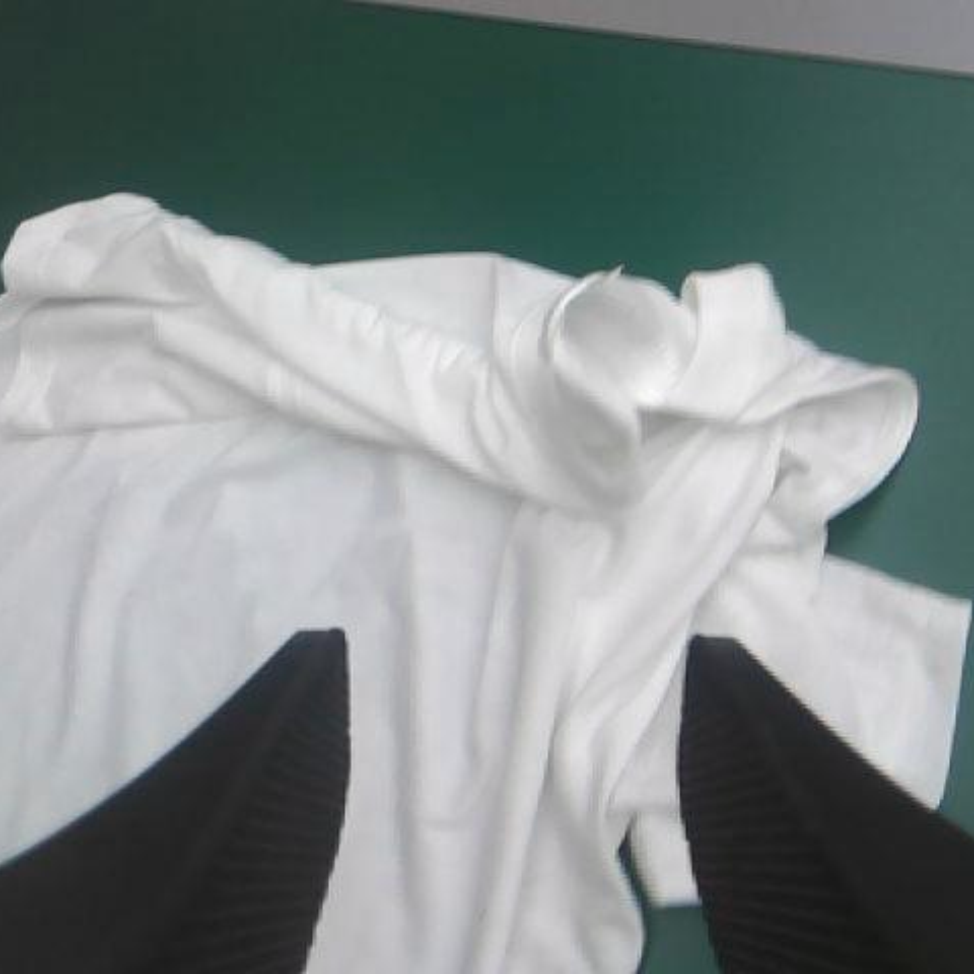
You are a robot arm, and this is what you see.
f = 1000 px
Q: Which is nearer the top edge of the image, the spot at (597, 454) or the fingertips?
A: the spot at (597, 454)
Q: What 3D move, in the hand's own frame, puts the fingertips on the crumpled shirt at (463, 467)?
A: 0.8 in left, 3.6 in down and 11.8 in forward
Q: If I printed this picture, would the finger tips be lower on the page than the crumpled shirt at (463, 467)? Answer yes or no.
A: yes
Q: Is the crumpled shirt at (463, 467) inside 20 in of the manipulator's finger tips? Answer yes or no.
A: yes
